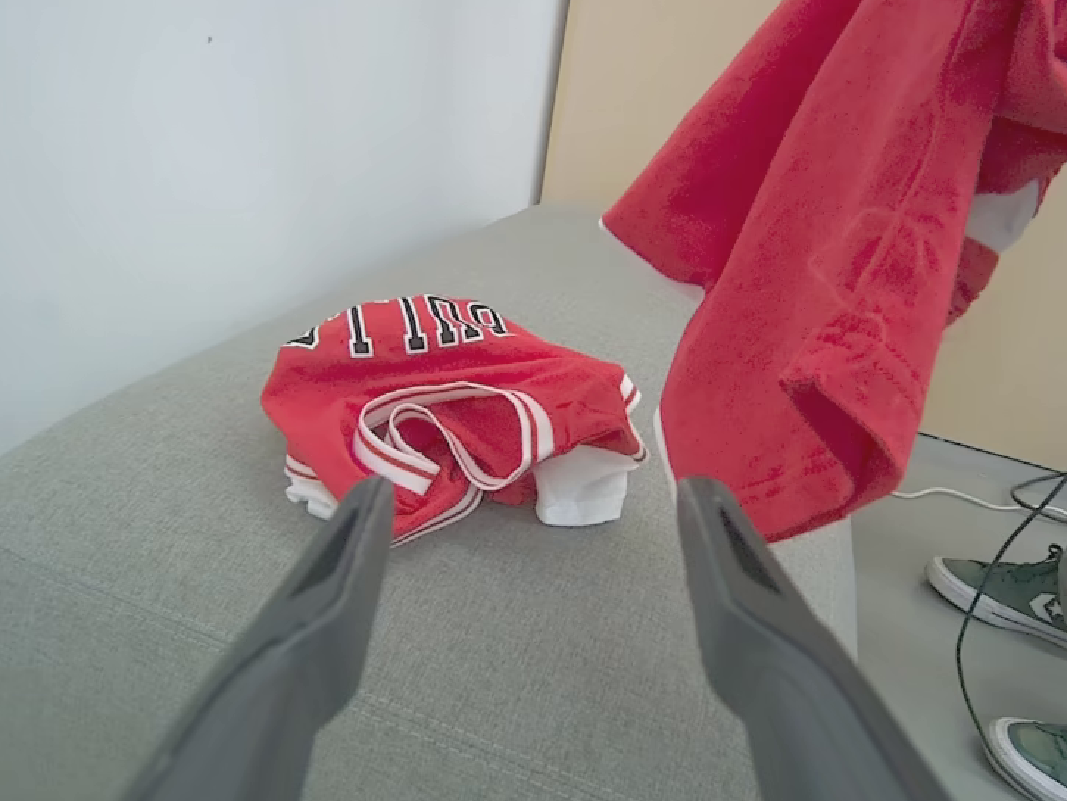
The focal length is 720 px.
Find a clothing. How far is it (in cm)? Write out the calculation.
Position in the image: (421, 396)
Endpoints: (281, 430), (638, 397)
Apparent span = √((638 − 281)² + (430 − 397)²) = 359 px
Physical span ≈ 19.2 cm
Depth = focal length × physical span / apparent span = 720 × 19.2 / 359 = 38.5 cm
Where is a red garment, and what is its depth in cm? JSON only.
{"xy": [938, 72], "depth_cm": 18.4}
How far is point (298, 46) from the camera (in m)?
0.72
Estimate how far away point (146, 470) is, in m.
0.41
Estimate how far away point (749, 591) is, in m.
0.09
